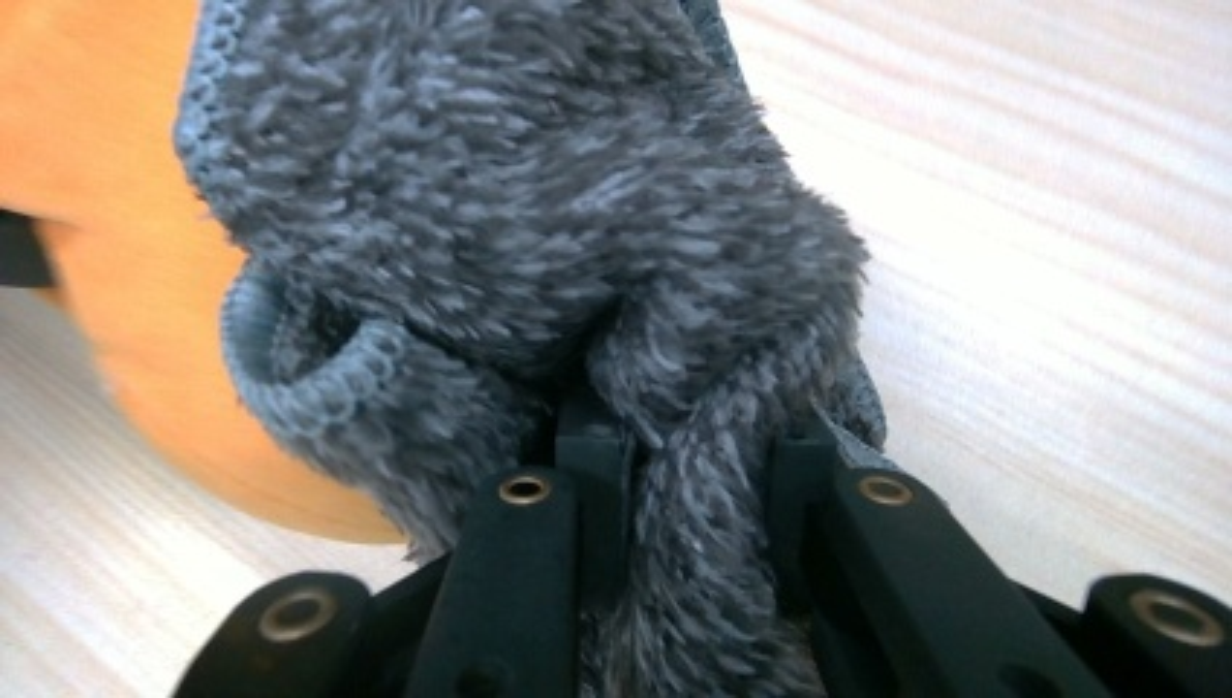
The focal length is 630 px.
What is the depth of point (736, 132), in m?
0.082
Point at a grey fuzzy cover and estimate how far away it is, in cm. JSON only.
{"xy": [518, 213], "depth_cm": 7.1}
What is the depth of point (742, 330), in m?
0.076
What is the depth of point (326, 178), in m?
0.069
